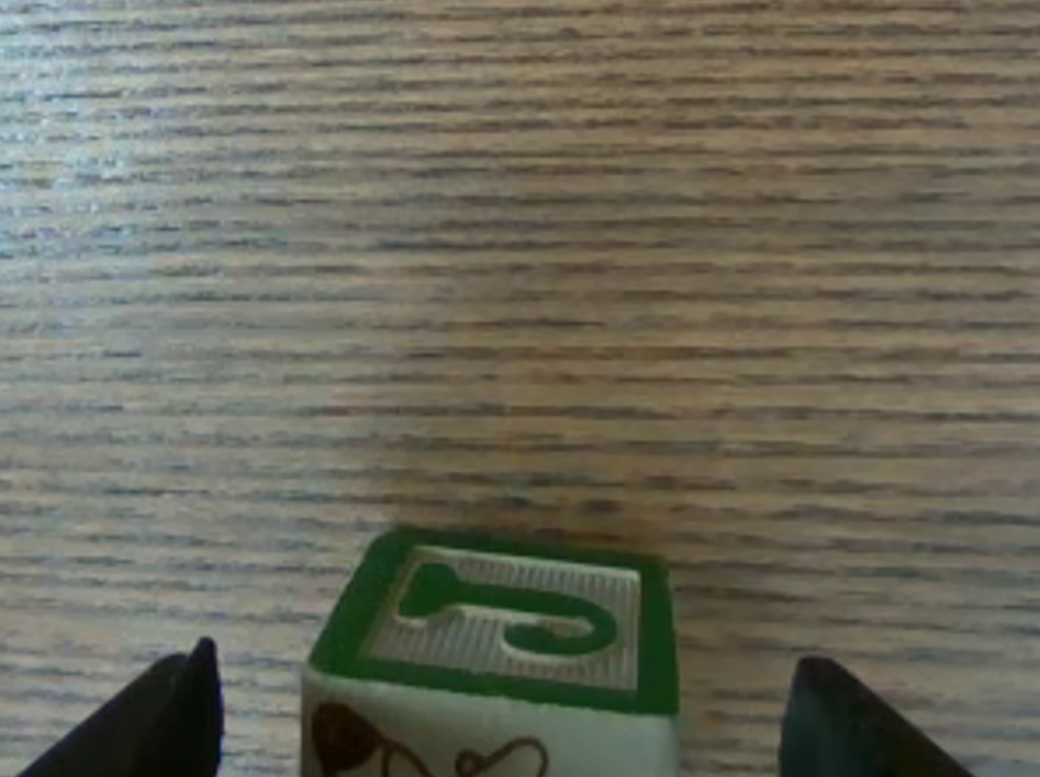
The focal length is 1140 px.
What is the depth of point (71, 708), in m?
0.13
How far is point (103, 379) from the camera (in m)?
0.12
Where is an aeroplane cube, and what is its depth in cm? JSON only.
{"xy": [491, 701], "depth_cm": 8.6}
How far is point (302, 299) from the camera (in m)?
0.12
